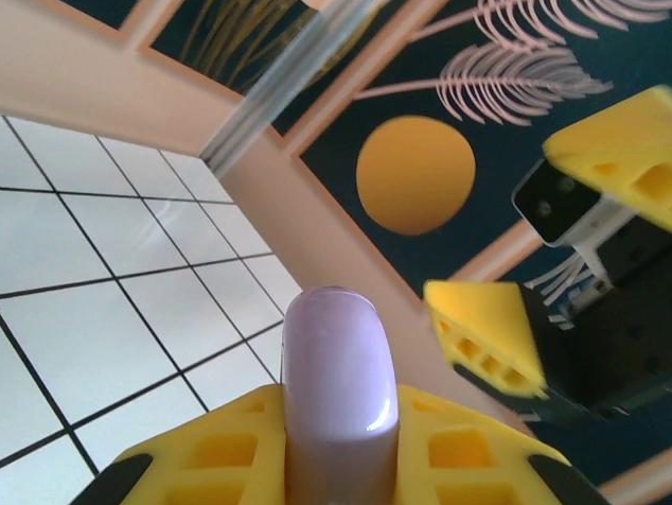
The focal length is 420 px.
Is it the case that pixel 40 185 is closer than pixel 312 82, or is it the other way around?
pixel 40 185

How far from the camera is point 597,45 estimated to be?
1.787 feet

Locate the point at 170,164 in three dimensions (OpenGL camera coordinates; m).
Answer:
(-0.229, 0.121, -0.575)

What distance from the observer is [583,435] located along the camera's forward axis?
0.58 metres

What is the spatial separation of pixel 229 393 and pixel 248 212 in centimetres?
41.3

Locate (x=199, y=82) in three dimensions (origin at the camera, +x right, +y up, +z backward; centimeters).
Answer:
(-19.0, 23.7, -58.0)

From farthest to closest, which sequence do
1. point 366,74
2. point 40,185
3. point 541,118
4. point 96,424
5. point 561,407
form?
point 366,74, point 541,118, point 40,185, point 96,424, point 561,407

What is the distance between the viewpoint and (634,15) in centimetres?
52.9

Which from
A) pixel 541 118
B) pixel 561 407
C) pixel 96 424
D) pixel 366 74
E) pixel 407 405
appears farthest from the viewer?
pixel 366 74

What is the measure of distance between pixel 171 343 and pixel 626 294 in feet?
1.06

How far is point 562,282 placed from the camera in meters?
0.58

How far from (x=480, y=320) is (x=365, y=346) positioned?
13.0 cm

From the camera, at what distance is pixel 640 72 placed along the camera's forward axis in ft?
1.74

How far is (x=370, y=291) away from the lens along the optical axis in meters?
0.67

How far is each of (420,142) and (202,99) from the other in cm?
32.7

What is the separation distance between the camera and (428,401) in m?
0.08

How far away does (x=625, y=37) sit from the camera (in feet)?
1.75

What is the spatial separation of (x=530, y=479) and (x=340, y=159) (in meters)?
0.64

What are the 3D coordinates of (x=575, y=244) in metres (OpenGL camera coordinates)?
(0.127, 0.004, -0.222)

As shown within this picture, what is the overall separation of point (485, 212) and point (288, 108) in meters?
0.36

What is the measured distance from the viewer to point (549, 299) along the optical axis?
58.7 cm

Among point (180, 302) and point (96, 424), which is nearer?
point (96, 424)

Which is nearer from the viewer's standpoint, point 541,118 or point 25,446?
point 25,446
